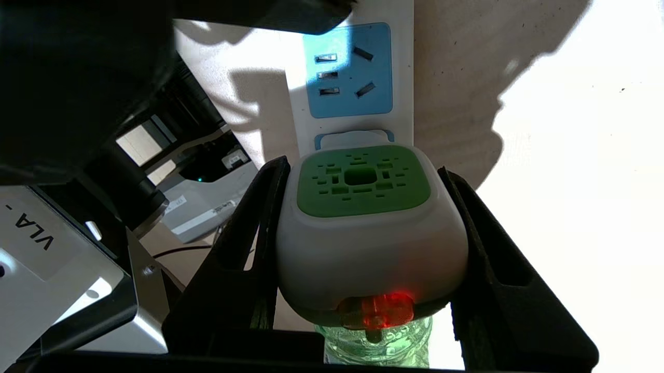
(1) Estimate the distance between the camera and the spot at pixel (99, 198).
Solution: I'd estimate 35.5 centimeters.
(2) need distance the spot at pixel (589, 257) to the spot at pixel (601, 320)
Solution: ~5.7 centimeters
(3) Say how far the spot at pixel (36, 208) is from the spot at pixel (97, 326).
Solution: Close to 13.3 centimeters.
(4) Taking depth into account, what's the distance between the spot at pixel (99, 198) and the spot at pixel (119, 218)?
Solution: Around 2.9 centimeters, point to point.
